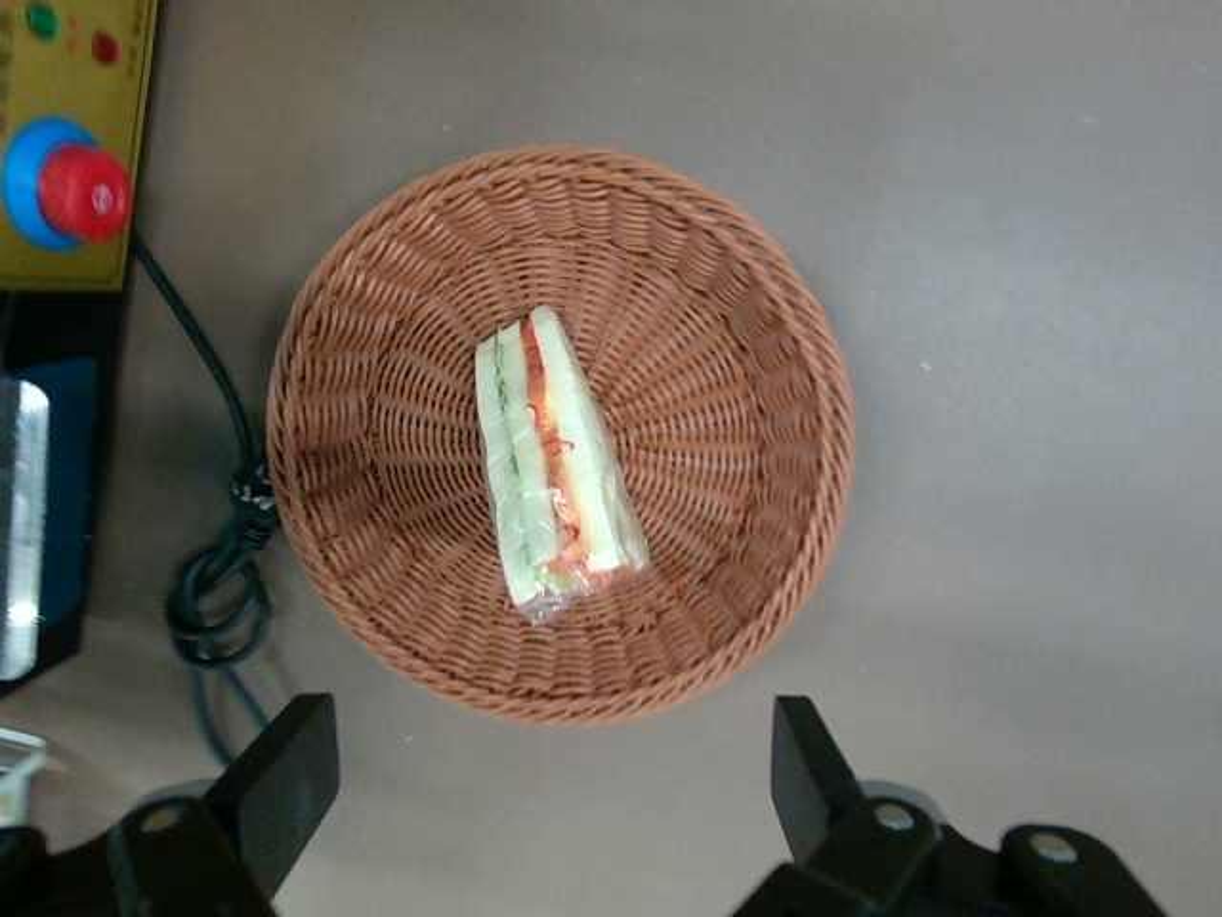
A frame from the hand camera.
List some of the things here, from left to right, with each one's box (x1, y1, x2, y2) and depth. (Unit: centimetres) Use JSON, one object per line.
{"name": "yellow control box", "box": [0, 0, 157, 290], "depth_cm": 33.3}
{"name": "brown wicker basket", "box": [269, 147, 853, 722], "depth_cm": 39.4}
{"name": "wrapped sandwich", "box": [475, 306, 649, 623], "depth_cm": 30.9}

